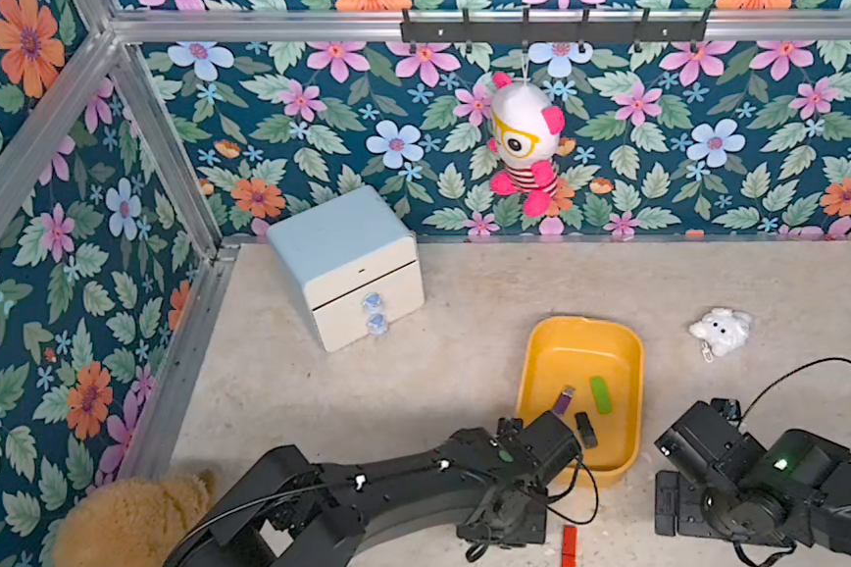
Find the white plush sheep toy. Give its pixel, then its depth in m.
(724, 333), 1.065 m
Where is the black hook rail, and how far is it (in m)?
(466, 30), 0.936 m
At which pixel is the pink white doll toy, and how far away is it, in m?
(527, 124), 0.983 m
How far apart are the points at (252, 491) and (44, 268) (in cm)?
56.2
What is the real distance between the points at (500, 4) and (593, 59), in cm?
15.4
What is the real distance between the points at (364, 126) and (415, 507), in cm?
70.7
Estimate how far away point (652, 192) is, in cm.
120.0
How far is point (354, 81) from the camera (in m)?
1.036
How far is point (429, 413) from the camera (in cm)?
102.5
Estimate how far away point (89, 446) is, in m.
0.947
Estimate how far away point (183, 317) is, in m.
1.187
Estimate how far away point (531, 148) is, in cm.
99.5
